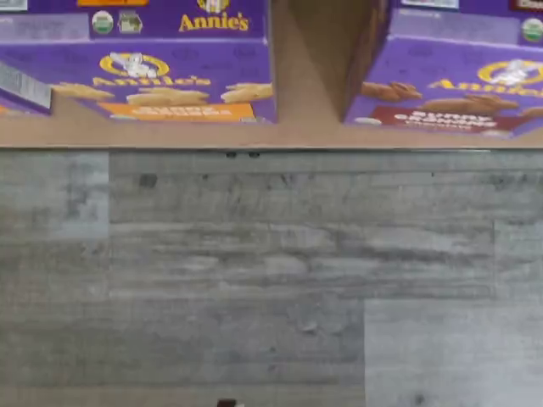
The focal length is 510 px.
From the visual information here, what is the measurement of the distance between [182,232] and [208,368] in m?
0.133

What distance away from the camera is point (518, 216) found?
49.5 cm

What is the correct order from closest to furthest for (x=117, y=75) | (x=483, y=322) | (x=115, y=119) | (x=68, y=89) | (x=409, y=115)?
(x=117, y=75) < (x=68, y=89) < (x=409, y=115) < (x=115, y=119) < (x=483, y=322)

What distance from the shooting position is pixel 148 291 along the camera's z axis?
1.635 ft

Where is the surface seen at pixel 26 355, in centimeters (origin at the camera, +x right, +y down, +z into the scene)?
(-24.4, 13.8, 49.9)

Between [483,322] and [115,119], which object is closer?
[115,119]

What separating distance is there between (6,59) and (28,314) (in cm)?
32.0

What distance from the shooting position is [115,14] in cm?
23.2

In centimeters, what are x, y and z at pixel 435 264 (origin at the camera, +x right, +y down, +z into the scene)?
(15.1, 4.9, 49.5)

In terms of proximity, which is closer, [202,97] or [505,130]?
[202,97]

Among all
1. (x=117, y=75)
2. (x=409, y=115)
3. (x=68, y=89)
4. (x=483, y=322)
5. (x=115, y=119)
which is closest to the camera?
(x=117, y=75)

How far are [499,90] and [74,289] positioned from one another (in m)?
0.411

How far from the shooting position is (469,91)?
295 millimetres

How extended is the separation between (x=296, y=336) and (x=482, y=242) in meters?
0.201

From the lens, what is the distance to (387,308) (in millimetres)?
495

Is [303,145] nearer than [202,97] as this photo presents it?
No

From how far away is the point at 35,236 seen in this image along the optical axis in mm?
502

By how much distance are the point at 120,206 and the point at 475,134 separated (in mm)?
329

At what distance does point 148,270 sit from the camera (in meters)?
0.499

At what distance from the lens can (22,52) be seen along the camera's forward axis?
0.245 m

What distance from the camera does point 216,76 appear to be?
28.2 cm

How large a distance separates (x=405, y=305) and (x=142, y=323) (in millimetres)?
256

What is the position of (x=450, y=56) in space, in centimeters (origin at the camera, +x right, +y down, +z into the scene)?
(8.2, -7.4, 24.5)
